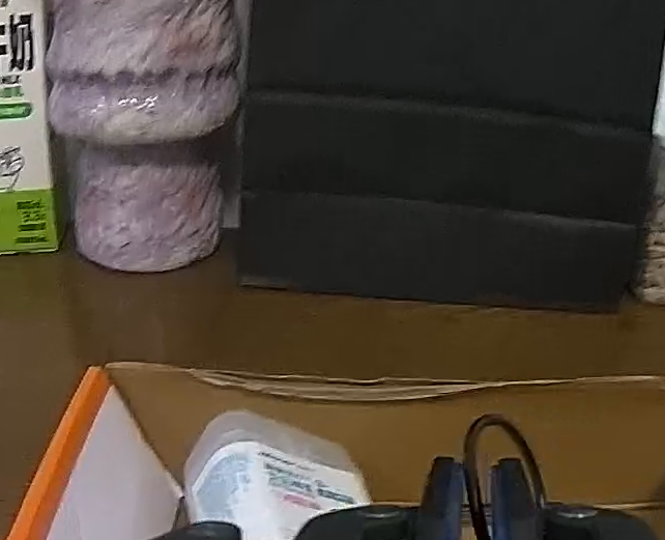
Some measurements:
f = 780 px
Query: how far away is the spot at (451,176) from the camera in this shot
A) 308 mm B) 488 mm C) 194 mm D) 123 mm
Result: B
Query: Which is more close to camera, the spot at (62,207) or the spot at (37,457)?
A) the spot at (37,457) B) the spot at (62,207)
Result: A
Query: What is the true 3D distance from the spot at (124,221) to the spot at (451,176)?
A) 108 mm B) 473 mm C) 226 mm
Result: C
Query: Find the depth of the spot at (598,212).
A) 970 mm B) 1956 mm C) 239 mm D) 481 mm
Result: D
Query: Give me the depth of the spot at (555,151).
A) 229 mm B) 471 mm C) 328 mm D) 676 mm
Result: B
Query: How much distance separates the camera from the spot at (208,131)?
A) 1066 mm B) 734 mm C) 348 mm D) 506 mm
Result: D
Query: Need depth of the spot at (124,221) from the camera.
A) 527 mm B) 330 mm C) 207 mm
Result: A
